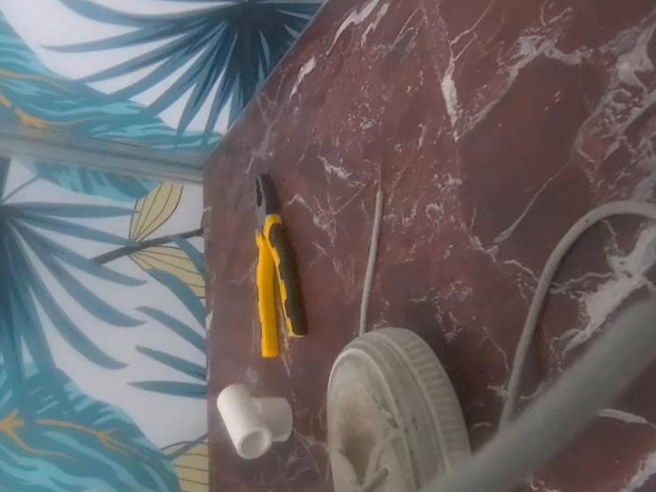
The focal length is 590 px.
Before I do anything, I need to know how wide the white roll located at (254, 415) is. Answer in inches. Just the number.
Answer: 2.5
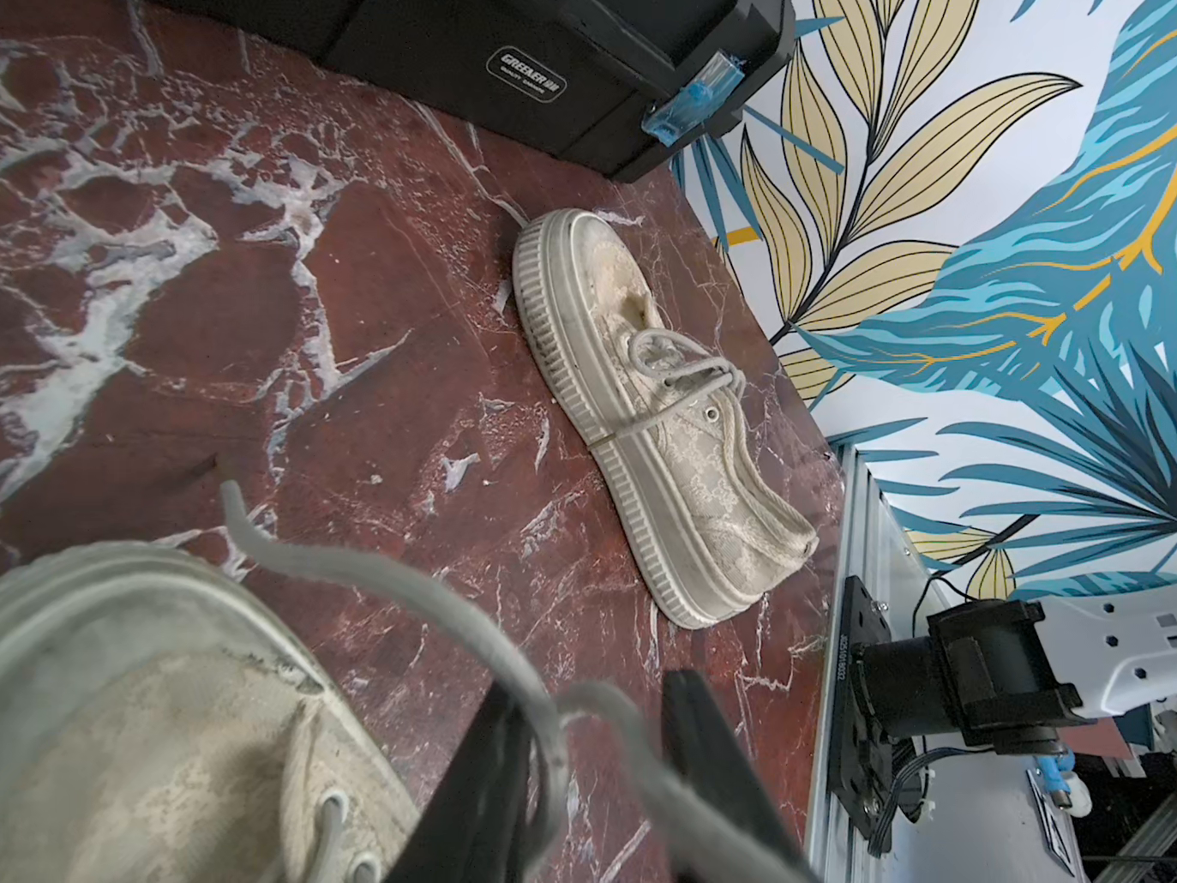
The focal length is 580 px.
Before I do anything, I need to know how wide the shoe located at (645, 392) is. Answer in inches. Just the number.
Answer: 3.8
